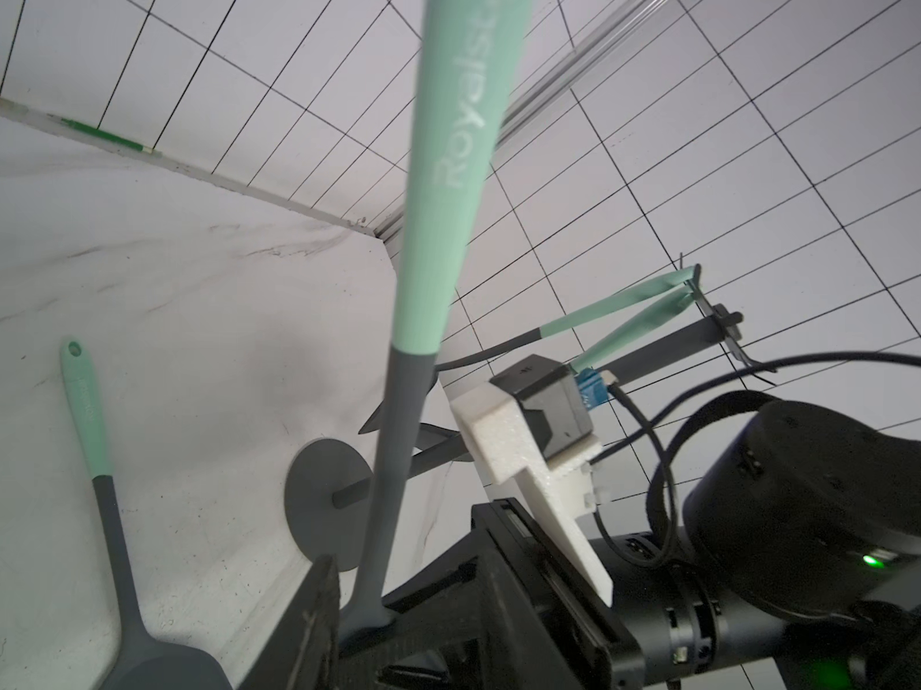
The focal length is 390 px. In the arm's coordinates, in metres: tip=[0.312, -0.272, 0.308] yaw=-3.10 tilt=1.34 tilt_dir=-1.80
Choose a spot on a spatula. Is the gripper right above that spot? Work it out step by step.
Spatula: at (160, 666)
Where the gripper would land: (45, 666)
Offset right in the picture ~ 0.063 m
Offset up in the picture ~ 0.003 m
Picture right, in the arm's axes = (cos(yaw), sin(yaw)) = (cos(-3.10), sin(-3.10)) = (-0.999, -0.042)
Picture up, in the arm's axes = (-sin(yaw), cos(yaw)) = (0.042, -0.999)
Move = offset right * picture right + offset up * picture up = 0.063 * (-0.999, -0.042) + 0.003 * (0.042, -0.999) = (-0.063, -0.006) m
Target = tip + move = (0.312, -0.272) + (-0.063, -0.006) = (0.249, -0.278) m
Length of the move = sqrt((-0.063)**2 + (-0.006)**2) = 0.063 m
Lined up (within 0.02 m)? 0.063 >= 0.02, so no
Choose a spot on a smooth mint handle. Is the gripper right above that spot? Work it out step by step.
Smooth mint handle: at (79, 373)
Where the gripper would land: (45, 666)
Offset right in the picture ~ -0.069 m (measured in the arm's xy plane; from this camera angle, the point appears right of the landing spot)
Offset up in the picture ~ 0.168 m
Picture right, in the arm's axes = (cos(yaw), sin(yaw)) = (cos(-3.10), sin(-3.10)) = (-0.999, -0.042)
Picture up, in the arm's axes = (-sin(yaw), cos(yaw)) = (0.042, -0.999)
Move = offset right * picture right + offset up * picture up = -0.069 * (-0.999, -0.042) + 0.168 * (0.042, -0.999) = (0.076, -0.165) m
Target = tip + move = (0.312, -0.272) + (0.076, -0.165) = (0.388, -0.437) m
Length of the move = sqrt(0.076**2 + (-0.165)**2) = 0.182 m
Lined up (within 0.02 m)? 0.182 >= 0.02, so no
